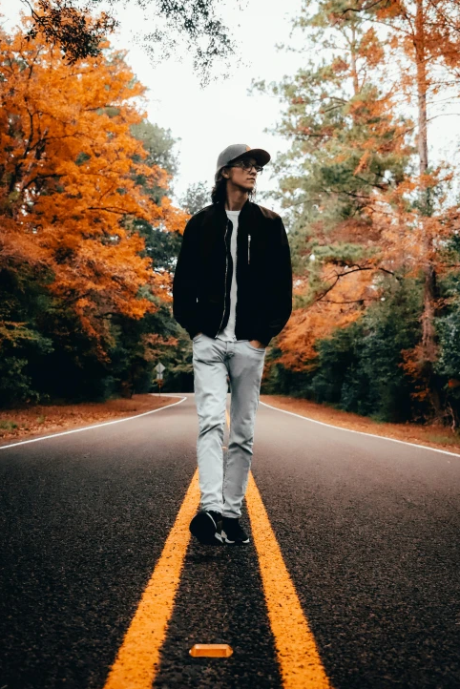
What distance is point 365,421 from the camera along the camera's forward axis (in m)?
19.6

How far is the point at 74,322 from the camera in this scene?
58.0 feet

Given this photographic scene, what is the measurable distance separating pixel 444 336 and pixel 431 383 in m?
2.96

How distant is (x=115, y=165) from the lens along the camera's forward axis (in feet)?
46.5

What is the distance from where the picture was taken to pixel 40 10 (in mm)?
8899

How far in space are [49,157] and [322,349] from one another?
673 inches

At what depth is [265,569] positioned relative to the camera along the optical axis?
2523 mm

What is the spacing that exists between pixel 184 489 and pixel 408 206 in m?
12.5

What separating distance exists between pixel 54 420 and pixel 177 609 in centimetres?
1284

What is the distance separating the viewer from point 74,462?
5918 mm

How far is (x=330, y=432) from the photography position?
37.9 feet

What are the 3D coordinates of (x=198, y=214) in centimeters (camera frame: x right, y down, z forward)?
(-19, -78, 303)

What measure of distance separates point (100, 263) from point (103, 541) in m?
12.5

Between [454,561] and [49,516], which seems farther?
[49,516]

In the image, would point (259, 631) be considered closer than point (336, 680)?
No

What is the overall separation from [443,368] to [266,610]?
1297 centimetres

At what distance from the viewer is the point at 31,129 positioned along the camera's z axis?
519 inches

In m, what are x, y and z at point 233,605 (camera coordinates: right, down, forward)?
(0.01, 1.07, 2.08)

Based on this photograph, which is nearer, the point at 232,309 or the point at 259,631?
the point at 259,631

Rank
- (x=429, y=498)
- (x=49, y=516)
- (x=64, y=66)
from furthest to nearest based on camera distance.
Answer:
(x=64, y=66) > (x=429, y=498) > (x=49, y=516)

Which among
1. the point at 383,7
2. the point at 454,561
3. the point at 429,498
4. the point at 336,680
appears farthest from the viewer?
the point at 383,7

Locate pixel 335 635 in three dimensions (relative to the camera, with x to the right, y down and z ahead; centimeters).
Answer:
(39, 106, 185)

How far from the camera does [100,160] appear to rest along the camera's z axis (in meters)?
14.1
